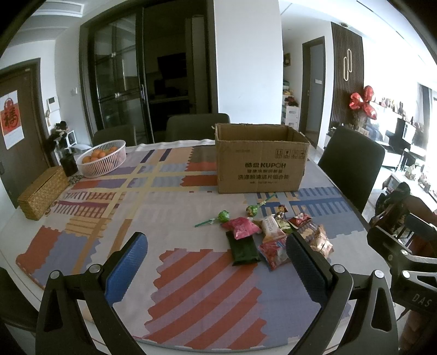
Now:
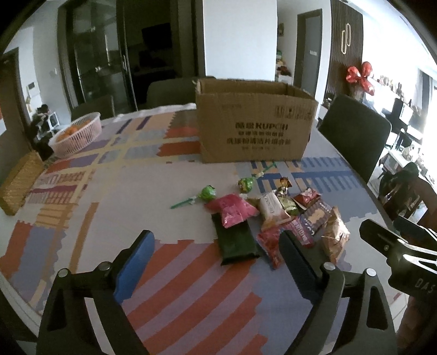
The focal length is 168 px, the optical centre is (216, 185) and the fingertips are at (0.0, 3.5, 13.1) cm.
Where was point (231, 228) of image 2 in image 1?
[240, 240]
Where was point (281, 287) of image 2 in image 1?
[277, 284]
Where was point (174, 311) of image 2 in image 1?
[195, 300]
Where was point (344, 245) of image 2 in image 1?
[327, 254]
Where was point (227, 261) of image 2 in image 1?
[237, 263]
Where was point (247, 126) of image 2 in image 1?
[254, 165]
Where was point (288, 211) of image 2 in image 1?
[283, 229]
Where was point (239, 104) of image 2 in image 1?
[248, 149]
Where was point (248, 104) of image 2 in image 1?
[254, 148]
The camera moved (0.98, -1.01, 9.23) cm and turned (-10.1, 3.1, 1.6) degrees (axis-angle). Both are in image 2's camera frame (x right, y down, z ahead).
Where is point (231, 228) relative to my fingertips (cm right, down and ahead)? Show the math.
Same point in image 1: (240, 240)
Lens distortion: too large to triangulate
Depth ≈ 22.9 cm
Right of the camera = (x − centre x) × depth / focal length = (231 − 216) × 22.9 / 168 = 2.0 cm
Down from the camera = (y − centre y) × depth / focal length = (228 − 185) × 22.9 / 168 = 5.9 cm
From the fingertips = (right, down, depth) − fingertips = (2.0, 5.9, 22.9) − (0.0, 3.5, 13.1) = (2.0, 2.4, 9.8) cm
Between the fingers? no
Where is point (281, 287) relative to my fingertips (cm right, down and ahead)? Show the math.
Same point in image 1: (277, 284)
Lens distortion: large, but it mostly cancels out here
Corrected for the turn = (277, 284) rotated by (10.1, -3.1, -1.6) degrees = (265, 245)
Shift in y = 245 − 287 = -42 px
Pixels from centre = 245 − 185 = 60 px
Depth = (focal length × move down − pixels from centre × move ahead) / shift = (168 × (-1.01) − 60 × 9.23) / (-42) = (-169.68 − 553.8) / (-42) = -723.48 / (-42) = 17.2 cm
Right of the camera ≈ 8.2 cm
Down from the camera ≈ 12.8 cm
From the fingertips = (right, down, depth) − fingertips = (8.2, 12.8, 17.2) − (0.0, 3.5, 13.1) = (8.2, 9.3, 4.1) cm
Between the fingers? no
